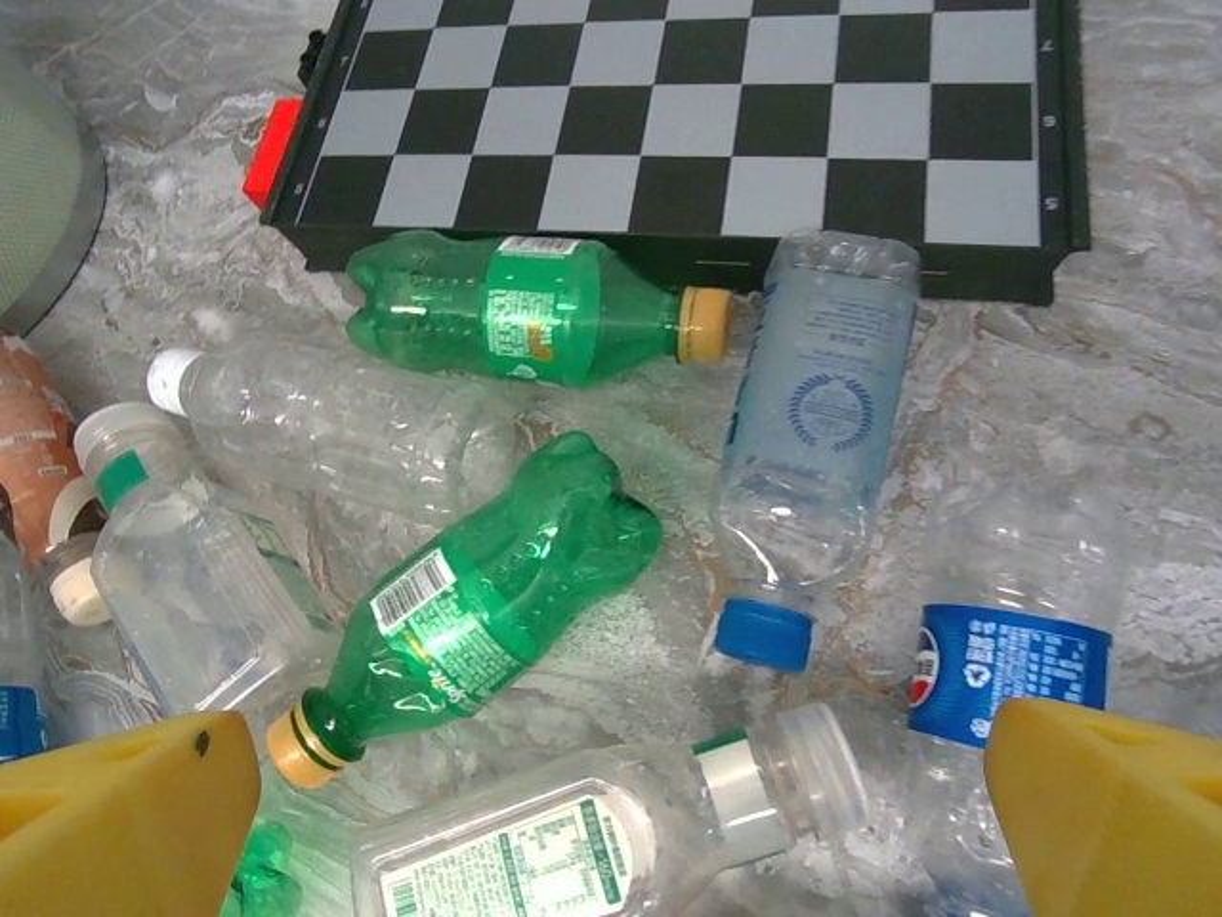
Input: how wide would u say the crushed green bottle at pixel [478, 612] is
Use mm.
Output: 57 mm
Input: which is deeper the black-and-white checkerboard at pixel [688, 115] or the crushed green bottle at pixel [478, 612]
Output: the black-and-white checkerboard
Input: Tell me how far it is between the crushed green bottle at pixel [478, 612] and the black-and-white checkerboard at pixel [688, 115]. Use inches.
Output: 9.1 in
